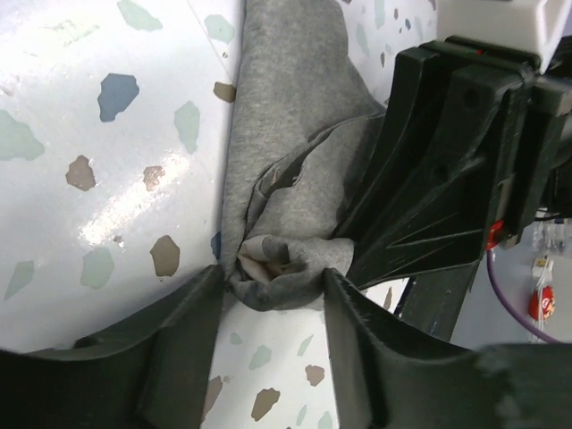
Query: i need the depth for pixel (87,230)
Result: Around 11 cm.
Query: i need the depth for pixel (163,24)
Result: Around 13 cm.
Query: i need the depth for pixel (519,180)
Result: Around 16 cm.
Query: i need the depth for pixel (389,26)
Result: Around 26 cm.
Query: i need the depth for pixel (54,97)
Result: Around 11 cm.
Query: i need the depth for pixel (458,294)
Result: Around 38 cm.
